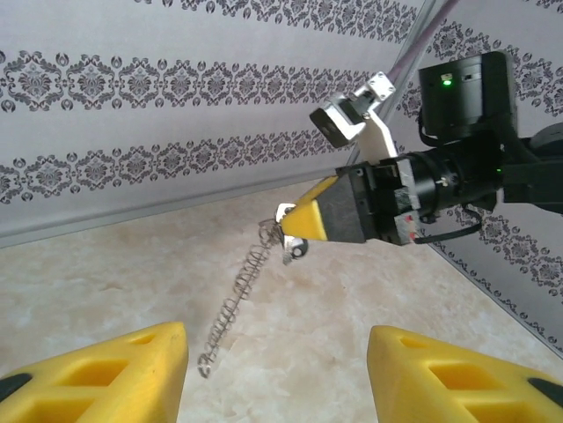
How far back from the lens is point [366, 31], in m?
0.66
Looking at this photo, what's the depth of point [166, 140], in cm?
55
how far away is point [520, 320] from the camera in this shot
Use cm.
71
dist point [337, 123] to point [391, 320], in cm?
38
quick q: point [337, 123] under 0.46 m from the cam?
Yes
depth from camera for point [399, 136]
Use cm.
83
